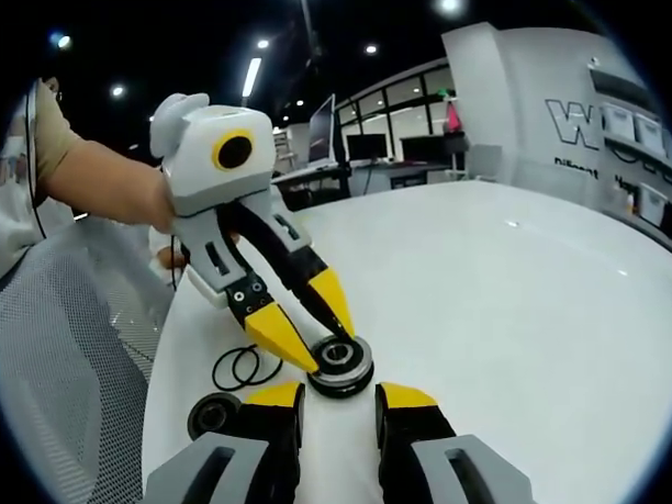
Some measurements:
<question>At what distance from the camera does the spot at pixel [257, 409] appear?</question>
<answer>I'd estimate 7.5 cm.</answer>
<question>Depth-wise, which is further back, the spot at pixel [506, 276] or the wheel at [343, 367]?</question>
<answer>It would be the spot at pixel [506, 276].</answer>
